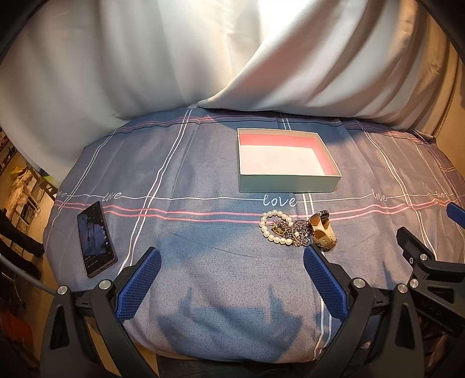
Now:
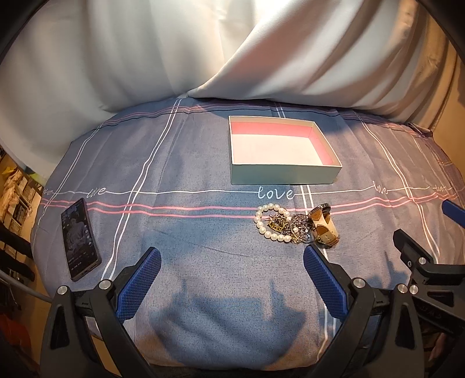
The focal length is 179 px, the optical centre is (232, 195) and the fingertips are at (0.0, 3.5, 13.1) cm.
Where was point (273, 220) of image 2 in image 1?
[276, 225]
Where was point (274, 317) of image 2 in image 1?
[275, 311]
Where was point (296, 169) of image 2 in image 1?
[299, 179]
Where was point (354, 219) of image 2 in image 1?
[352, 225]
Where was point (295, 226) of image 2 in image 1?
[296, 230]
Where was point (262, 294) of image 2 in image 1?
[264, 290]
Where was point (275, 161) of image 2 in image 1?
[280, 171]
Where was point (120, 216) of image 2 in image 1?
[136, 219]
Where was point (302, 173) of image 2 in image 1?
[304, 182]
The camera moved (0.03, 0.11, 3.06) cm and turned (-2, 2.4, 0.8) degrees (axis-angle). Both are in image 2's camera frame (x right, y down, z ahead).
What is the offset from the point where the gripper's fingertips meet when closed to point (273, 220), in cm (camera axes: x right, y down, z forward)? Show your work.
In image 1: (276, 225)
Lens distortion: small
With the camera's turn undone = (276, 225) rotated by (2, -2.4, -0.8) degrees = (268, 218)
Disparity in x = 268 − 273 = -5 px, too small to triangulate
Depth ≈ 26.1 cm
Right of the camera ≈ 6.2 cm
Down from the camera ≈ 3.7 cm
Offset = (right, down, depth) − fingertips = (6.2, 3.7, 26.1) − (0.0, 3.5, 13.1) = (6.2, 0.2, 13.0) cm
Between the fingers? no
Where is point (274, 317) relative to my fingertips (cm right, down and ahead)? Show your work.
In image 1: (275, 311)
Lens distortion: too large to triangulate
Depth ≈ 17.2 cm
Right of the camera ≈ 5.0 cm
Down from the camera ≈ 14.4 cm
Offset = (right, down, depth) − fingertips = (5.0, 14.4, 17.2) − (0.0, 3.5, 13.1) = (5.0, 10.9, 4.1) cm
Between the fingers? no
